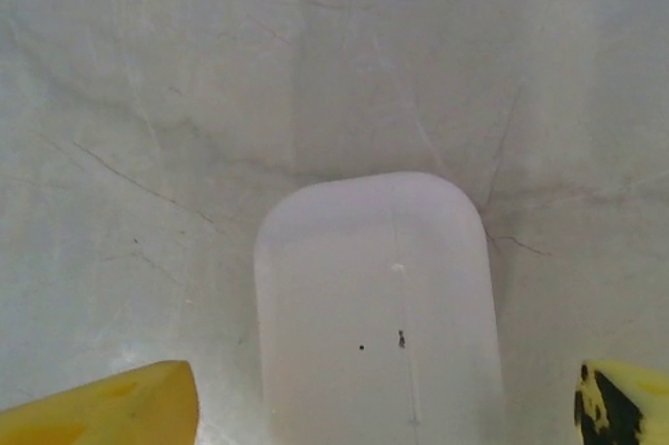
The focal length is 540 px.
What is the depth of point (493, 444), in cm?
9.3
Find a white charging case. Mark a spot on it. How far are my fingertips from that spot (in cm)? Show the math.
Where the fingertips would meet: at (385, 389), depth ~ 9.3 cm
White charging case: at (381, 335), depth ~ 9.2 cm
Ahead = object depth - fingertip depth = 9.2 - 9.3 = -0.1 cm
Right of the fingertips ~ -0.1 cm
Down from the fingertips ~ -0.9 cm
Total distance = sqrt(ahead**2 + right**2 + down**2) = sqrt((-0.1)**2 + (-0.1)**2 + (-0.9)**2) = 0.9 cm
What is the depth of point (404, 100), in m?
0.12
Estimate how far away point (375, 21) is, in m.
0.12
